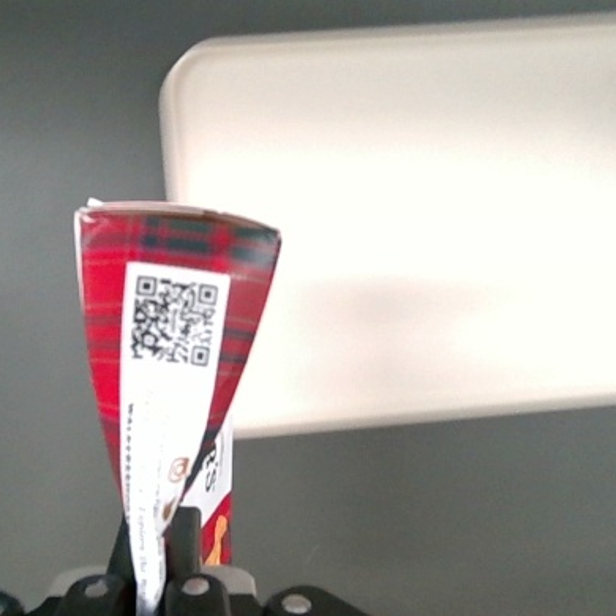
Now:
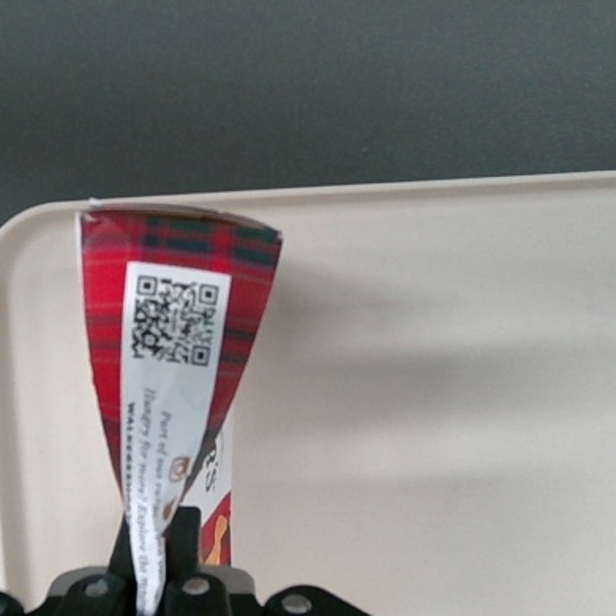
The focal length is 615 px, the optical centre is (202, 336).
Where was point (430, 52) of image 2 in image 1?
out of view
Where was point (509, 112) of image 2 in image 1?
out of view
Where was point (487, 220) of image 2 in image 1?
[476, 54]
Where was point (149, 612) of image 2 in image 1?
moved
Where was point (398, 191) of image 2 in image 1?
[422, 35]
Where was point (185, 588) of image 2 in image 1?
on the gripper
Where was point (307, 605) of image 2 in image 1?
on the gripper
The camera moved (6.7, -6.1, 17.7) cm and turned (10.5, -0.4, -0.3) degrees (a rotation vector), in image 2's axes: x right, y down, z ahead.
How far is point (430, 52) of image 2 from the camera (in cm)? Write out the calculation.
Same point in image 1: out of view, so can't triangulate
Depth: about 25.3 cm
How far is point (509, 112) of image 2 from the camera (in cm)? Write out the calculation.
Same point in image 1: out of view, so can't triangulate
Depth: about 25.5 cm
